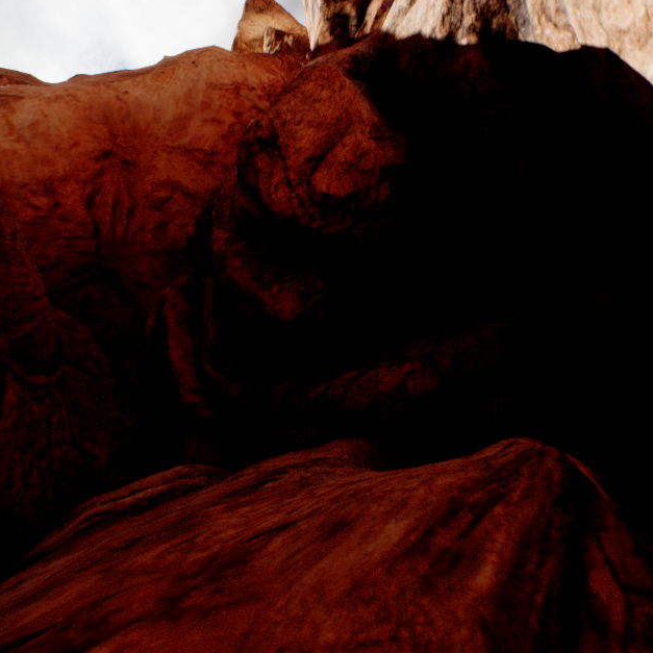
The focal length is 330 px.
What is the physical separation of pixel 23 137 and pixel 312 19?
15.1 metres

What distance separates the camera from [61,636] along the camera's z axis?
5.11 ft

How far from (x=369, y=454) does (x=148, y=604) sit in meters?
3.25

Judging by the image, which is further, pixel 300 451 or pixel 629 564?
pixel 300 451

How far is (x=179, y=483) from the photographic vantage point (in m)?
4.60

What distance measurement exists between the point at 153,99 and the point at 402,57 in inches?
323

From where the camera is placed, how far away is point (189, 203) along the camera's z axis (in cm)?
1118

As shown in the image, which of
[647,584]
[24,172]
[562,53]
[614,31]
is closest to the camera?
[647,584]

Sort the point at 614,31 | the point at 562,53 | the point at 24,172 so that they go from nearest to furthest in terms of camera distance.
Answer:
the point at 614,31, the point at 562,53, the point at 24,172

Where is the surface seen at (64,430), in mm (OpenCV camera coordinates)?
(-3872, 1542, 4959)

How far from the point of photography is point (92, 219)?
1017cm

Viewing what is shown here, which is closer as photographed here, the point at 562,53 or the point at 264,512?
the point at 264,512

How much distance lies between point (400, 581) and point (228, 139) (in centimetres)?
1225

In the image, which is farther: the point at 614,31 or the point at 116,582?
the point at 614,31

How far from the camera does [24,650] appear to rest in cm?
150

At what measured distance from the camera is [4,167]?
29.6 ft

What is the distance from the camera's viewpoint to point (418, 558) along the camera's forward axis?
177 centimetres

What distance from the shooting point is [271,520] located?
2315mm

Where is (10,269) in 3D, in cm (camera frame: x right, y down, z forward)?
(-416, -75, 444)

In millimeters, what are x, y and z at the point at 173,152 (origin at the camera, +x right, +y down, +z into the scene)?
(-4836, -5506, 10620)

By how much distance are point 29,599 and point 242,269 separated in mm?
5041

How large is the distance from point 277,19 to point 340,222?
68.2 m

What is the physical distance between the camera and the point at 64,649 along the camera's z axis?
4.91 ft
